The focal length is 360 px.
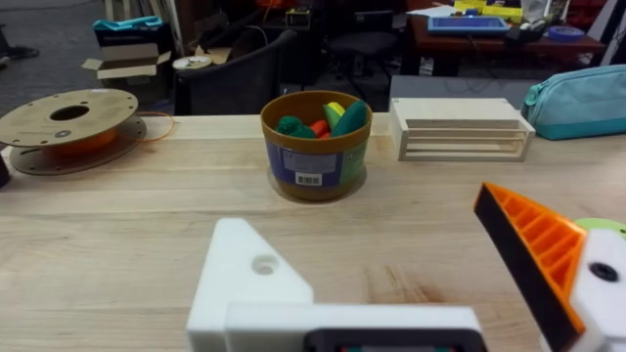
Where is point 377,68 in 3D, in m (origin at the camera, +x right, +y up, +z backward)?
(0.599, 0.992, -3.192)

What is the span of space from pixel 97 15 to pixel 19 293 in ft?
19.512

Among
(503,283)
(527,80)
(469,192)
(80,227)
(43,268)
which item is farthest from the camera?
(527,80)

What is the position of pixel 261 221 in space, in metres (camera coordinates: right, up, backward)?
(-0.059, -0.050, -0.430)

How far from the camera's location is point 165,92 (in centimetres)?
279.8

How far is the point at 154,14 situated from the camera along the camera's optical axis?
3.274m

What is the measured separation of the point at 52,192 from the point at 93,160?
76 millimetres

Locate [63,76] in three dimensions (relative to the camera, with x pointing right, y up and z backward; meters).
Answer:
(-2.191, 0.912, -3.154)

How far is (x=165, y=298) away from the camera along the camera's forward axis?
34.5cm

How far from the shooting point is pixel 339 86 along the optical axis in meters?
2.866

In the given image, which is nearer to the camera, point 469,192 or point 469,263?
point 469,263

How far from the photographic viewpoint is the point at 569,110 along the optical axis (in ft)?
1.818

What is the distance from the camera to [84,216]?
444 mm

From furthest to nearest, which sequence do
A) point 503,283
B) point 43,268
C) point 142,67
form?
point 142,67
point 43,268
point 503,283

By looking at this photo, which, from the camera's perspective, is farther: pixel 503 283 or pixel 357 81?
pixel 357 81

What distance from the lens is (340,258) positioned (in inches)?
14.99

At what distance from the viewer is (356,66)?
120.99 inches

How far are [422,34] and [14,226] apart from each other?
1485 millimetres

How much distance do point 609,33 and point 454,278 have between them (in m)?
2.686

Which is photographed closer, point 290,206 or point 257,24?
point 290,206

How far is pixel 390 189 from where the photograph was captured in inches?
18.78

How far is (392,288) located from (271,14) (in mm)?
3213

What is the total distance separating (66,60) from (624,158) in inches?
170.05
